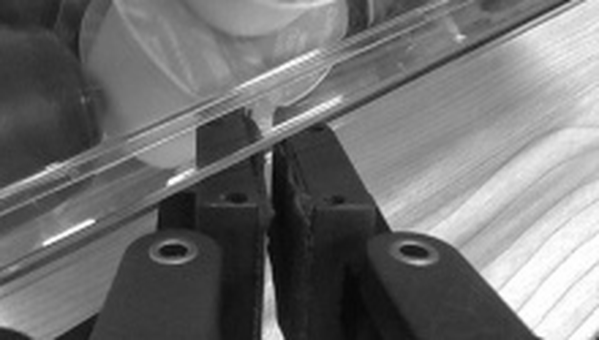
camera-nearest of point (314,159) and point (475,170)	Point (314,159).
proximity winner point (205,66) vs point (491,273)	Point (205,66).
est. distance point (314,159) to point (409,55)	7 cm.
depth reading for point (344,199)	9 cm.
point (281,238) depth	10 cm.
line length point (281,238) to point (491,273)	14 cm.
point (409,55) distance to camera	16 cm.
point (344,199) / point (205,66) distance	6 cm.
